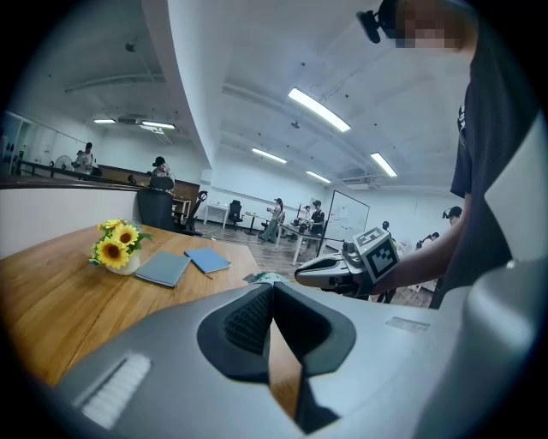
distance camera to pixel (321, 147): 3.67m
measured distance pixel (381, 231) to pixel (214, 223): 5.40m
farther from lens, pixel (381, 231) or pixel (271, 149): pixel (271, 149)
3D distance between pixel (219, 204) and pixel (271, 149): 2.96m
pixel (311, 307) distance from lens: 0.06m
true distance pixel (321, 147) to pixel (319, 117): 1.32m
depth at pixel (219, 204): 4.95m
